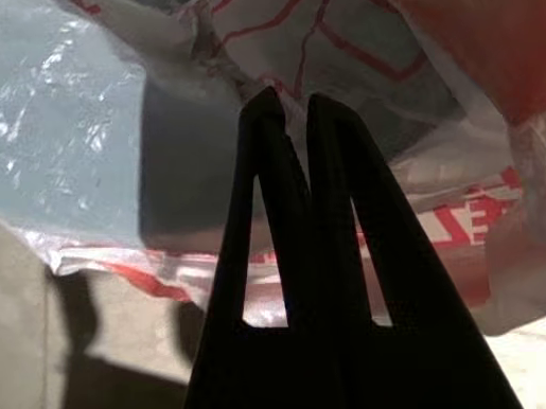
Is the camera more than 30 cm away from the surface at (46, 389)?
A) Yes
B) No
A
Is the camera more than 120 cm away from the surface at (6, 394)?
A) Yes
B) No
B
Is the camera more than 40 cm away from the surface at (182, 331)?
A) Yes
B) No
A
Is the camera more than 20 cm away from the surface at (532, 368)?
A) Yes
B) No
A
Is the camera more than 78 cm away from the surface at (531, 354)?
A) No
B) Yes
A
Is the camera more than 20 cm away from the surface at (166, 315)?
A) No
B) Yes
B
